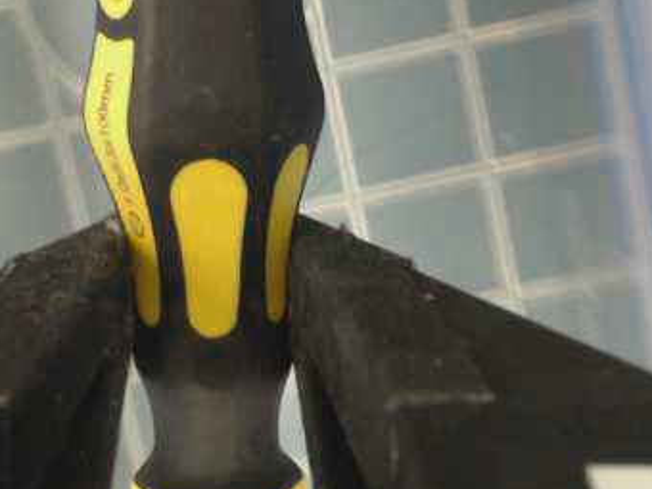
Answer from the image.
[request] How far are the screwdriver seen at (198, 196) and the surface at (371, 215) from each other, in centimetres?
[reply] 11.8 cm
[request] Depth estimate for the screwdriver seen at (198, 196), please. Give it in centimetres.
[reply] 12.0 cm
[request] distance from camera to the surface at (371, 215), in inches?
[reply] 9.3 in
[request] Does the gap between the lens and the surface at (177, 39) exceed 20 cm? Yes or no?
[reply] No
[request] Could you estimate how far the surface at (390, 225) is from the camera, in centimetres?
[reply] 23.6 cm
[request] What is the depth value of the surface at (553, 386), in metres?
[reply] 0.093 m
